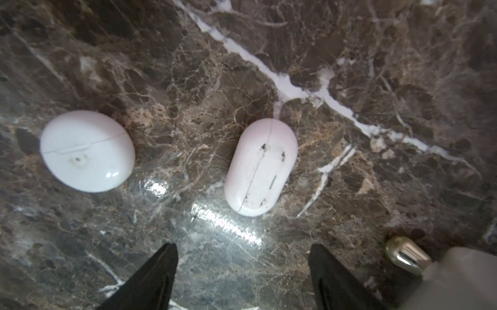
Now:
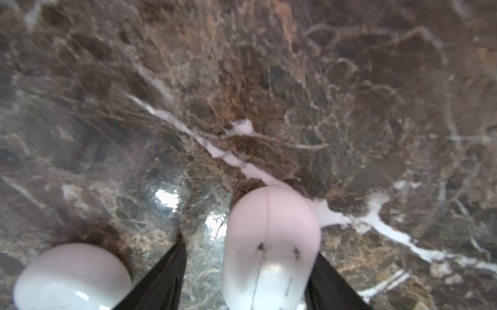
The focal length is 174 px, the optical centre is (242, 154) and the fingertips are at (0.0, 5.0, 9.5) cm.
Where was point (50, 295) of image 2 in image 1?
[72, 137]
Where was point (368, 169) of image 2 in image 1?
[317, 46]
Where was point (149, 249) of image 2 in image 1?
[150, 124]
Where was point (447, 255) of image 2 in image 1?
[381, 129]
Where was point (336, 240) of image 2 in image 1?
[298, 115]
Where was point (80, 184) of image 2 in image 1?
[95, 56]
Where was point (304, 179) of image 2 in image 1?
[271, 55]
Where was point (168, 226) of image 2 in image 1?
[166, 99]
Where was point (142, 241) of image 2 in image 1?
[145, 116]
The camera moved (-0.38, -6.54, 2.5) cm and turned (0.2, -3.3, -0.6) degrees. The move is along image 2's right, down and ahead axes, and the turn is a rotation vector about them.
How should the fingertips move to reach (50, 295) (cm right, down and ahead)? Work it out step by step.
In image 1: (72, 137)
Lens distortion: small
With the camera's turn undone = (72, 137) rotated by (-0.2, 3.3, 0.6) degrees = (91, 137)
Disparity in y = 137 − 295 = -158 px
Pixels from centre = 137 − 154 = -17 px
Depth = (focal length × move down − pixels from centre × move ahead) / disparity = (174 × (-6.54) − (-17) × 2.5) / (-158) = (-1137.96 − (-42.5)) / (-158) = -1095.46 / (-158) = 6.9 cm
Right of the camera ≈ -7.6 cm
Down from the camera ≈ 5.3 cm
Offset = (right, down, depth) − fingertips = (-7.6, 5.3, 6.9) − (0.0, 5.0, 9.5) = (-7.6, 0.3, -2.6) cm
Between the fingers? no
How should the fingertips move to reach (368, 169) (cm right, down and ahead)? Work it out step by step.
In image 1: (317, 46)
Lens distortion: small
With the camera's turn undone = (317, 46) rotated by (-0.2, 3.3, 0.6) degrees = (330, 45)
Disparity in y = 45 − 169 = -124 px
Pixels from centre = 45 − 154 = -109 px
Depth = (focal length × move down − pixels from centre × move ahead) / disparity = (174 × (-6.54) − (-109) × 2.5) / (-124) = (-1137.96 − (-272.5)) / (-124) = -865.46 / (-124) = 7.0 cm
Right of the camera = (x − centre x) × depth / focal length = (368 − 242) × 7.0 / 174 = 5.1 cm
Down from the camera = (y − centre y) × depth / focal length = (169 − 154) × 7.0 / 174 = 0.6 cm
Offset = (right, down, depth) − fingertips = (5.1, 0.6, 7.0) − (0.0, 5.0, 9.5) = (5.1, -4.4, -2.5) cm
Between the fingers? no
